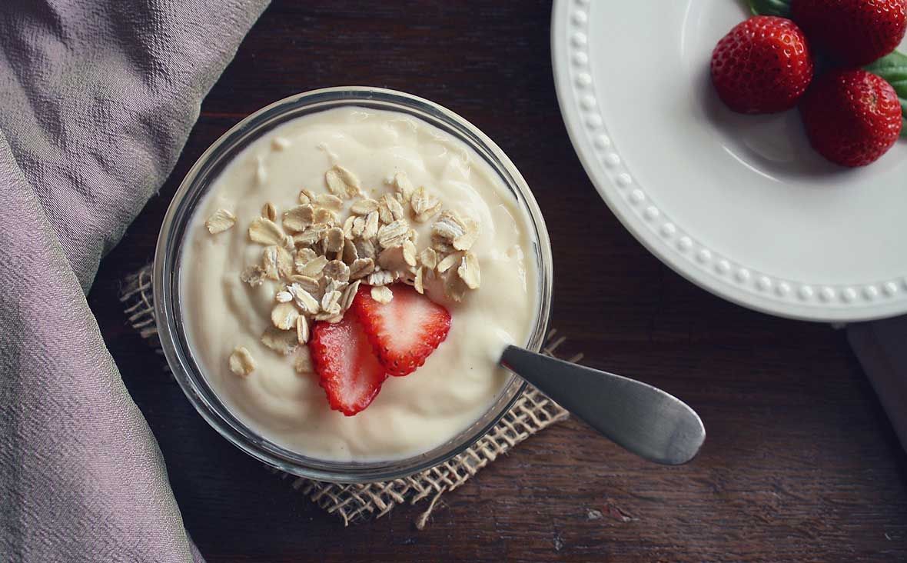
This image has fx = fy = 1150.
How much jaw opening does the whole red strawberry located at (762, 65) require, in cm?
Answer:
3.2 cm
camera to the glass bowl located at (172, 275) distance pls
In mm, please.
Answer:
359 mm
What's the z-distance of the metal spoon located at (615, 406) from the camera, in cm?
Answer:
31.7 cm
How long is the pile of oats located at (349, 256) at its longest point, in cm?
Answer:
7.0 cm
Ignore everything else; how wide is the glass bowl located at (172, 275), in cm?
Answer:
12.3 cm
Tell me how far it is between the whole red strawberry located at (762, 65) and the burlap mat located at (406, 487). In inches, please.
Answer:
7.2 in
